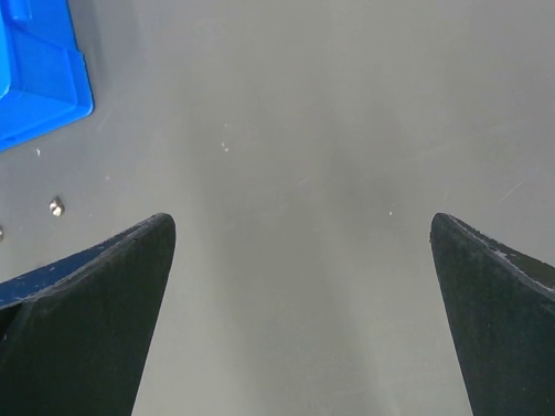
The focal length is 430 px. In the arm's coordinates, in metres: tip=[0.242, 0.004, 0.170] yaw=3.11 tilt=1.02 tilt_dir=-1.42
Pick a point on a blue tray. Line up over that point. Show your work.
Blue tray: at (23, 83)
Going straight down, the gripper lands at: (368, 219)
Error right in the image: about -0.231 m
Error up in the image: about 0.093 m
Image right, in the arm's axes = (cos(yaw), sin(yaw)) = (cos(3.11), sin(3.11)) = (-1.000, 0.032)
Image up, in the arm's axes = (-sin(yaw), cos(yaw)) = (-0.032, -1.000)
Move = error right * image right + error up * image up = -0.231 * (-1.000, 0.032) + 0.093 * (-0.032, -1.000) = (0.228, -0.100) m
Goal = tip + move = (0.242, 0.004) + (0.228, -0.100) = (0.470, -0.096) m
Length of the move = sqrt(0.228^2 + (-0.100)^2) = 0.249 m
Lined up before the move (within 0.02 m)? 0.249 >= 0.02, so no
